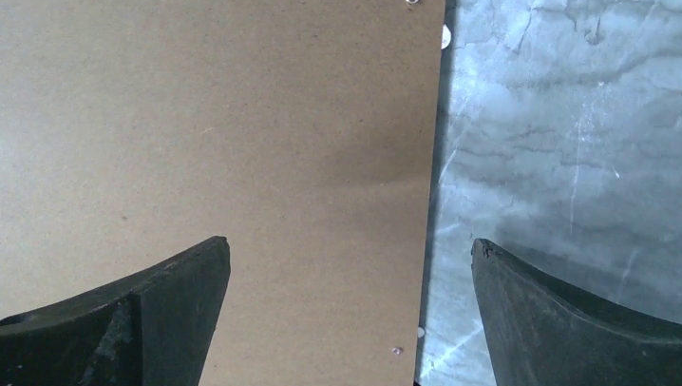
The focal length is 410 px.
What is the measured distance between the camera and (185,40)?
0.164 m

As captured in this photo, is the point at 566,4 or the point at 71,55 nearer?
the point at 566,4

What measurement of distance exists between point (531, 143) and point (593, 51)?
0.104 feet

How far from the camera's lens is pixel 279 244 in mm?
198

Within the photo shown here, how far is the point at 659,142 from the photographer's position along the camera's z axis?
10.1 centimetres

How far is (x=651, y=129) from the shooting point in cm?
10.1

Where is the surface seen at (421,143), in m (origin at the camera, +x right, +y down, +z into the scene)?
(0.030, -0.019, 0.154)

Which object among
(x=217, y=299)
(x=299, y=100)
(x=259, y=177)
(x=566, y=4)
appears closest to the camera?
(x=566, y=4)

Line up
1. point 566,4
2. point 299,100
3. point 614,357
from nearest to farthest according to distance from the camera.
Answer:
1. point 614,357
2. point 566,4
3. point 299,100

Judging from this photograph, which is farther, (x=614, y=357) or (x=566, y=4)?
(x=566, y=4)

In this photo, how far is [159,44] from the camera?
0.549ft

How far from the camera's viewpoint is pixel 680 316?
114 millimetres

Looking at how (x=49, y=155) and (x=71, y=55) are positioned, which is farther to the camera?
(x=49, y=155)

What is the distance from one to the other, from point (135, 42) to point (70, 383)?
0.139m

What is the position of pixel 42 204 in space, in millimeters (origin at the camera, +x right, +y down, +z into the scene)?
(-151, 6, 216)

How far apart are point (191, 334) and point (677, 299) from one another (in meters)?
0.140

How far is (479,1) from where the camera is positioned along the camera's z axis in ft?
0.398

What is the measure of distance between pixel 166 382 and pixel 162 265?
0.097 feet

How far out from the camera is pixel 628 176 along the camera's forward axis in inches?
4.32

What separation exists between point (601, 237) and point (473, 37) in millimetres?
74

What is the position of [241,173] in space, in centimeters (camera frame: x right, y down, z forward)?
(-4.4, -0.9, 18.5)

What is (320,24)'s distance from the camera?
0.476ft

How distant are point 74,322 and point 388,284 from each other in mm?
138
